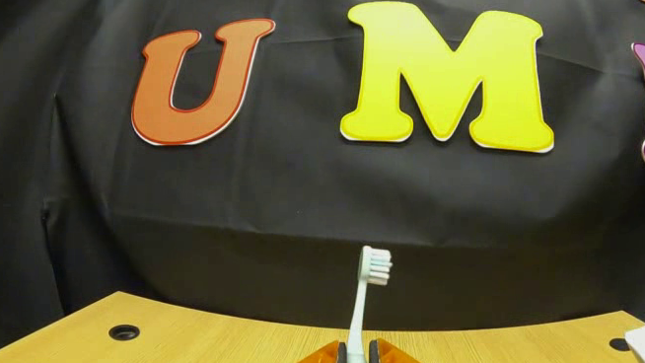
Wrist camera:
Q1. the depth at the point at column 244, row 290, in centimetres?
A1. That's 47.7 centimetres.

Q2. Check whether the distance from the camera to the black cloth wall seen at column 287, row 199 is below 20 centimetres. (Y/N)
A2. N

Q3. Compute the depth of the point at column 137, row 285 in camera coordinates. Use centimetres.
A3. Depth: 52.4 centimetres.

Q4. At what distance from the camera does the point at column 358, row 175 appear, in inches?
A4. Approximately 18.1 inches.

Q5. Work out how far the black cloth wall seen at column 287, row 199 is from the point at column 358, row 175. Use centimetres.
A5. Around 11.4 centimetres.

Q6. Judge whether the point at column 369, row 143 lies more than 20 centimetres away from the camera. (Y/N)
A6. Y

